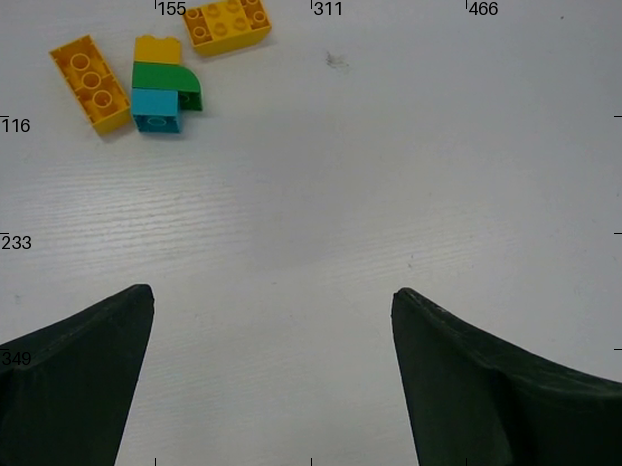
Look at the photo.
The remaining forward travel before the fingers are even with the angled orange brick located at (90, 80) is 21 cm.
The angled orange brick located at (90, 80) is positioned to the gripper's left.
